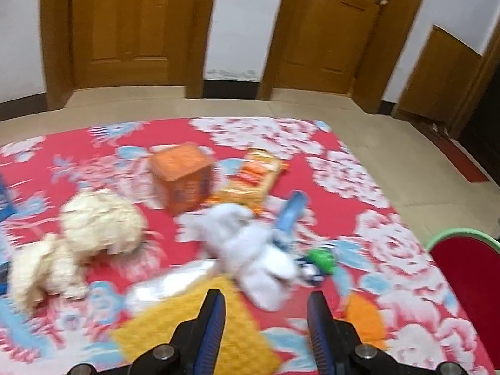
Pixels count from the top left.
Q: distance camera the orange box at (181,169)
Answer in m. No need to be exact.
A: The orange box at (181,169) sits about 0.23 m away.
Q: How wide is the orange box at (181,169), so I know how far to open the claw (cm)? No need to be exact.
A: That'd be about 5 cm.
